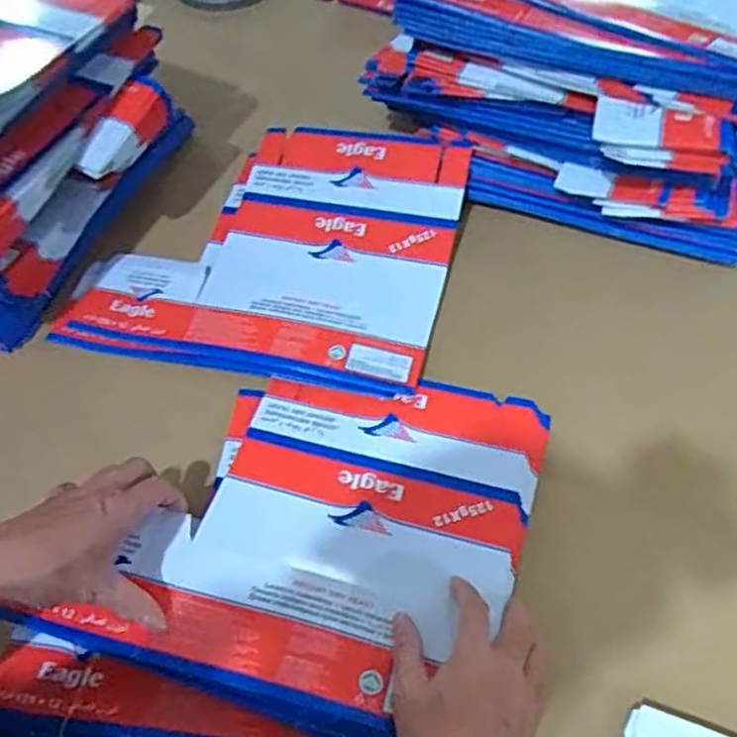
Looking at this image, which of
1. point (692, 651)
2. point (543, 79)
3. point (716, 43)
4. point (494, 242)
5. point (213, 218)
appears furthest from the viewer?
point (213, 218)

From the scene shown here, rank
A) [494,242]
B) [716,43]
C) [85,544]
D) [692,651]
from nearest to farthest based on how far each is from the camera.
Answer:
[85,544] < [692,651] < [716,43] < [494,242]

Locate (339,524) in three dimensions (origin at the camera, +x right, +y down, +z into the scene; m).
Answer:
(-0.023, 0.124, 0.533)

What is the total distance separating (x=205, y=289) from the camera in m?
0.69

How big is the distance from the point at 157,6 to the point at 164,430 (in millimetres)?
677

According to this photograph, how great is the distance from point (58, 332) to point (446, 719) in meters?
0.52

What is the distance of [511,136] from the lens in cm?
71.3

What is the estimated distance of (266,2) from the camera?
1.02 meters

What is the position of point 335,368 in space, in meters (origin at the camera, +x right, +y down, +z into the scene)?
(-0.031, 0.000, 0.625)

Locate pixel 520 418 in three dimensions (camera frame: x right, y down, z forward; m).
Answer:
(0.134, 0.044, 0.593)

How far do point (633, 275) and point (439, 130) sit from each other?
10.60 inches

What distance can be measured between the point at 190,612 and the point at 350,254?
1.272 feet

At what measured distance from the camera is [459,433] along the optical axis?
59.0 centimetres

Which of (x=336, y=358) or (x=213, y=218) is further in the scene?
(x=213, y=218)

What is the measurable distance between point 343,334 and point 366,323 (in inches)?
0.99

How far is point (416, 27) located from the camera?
2.116 feet

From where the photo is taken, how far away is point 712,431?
57.5 cm

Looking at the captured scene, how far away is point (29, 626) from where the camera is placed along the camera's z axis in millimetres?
494

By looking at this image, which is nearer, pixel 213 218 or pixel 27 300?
pixel 27 300

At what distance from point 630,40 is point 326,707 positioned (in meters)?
0.59

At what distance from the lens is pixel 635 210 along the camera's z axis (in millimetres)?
660

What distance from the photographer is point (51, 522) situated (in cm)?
42.9

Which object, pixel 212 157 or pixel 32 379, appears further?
pixel 212 157
